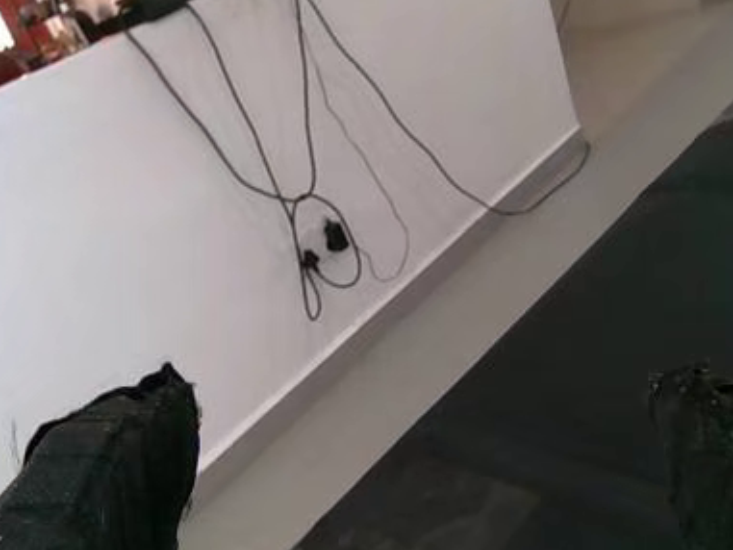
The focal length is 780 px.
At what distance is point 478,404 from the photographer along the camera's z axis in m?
0.29

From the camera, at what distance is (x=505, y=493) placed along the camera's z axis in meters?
0.25

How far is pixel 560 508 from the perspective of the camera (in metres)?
0.23

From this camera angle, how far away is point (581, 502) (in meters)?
0.23

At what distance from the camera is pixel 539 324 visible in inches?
12.83

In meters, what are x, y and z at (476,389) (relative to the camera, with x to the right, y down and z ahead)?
(0.043, 0.044, 0.302)

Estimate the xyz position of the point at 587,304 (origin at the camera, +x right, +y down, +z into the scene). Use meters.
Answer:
(0.092, 0.013, 0.326)

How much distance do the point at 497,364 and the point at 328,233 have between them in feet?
4.21

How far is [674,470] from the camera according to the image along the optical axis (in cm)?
9.6

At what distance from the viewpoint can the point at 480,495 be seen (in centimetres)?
25.2

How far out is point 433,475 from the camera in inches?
10.55

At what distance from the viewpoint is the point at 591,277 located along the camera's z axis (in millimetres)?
344

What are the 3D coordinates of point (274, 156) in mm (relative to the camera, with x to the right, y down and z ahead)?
(-172, -220, 1478)

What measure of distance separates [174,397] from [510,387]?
215mm
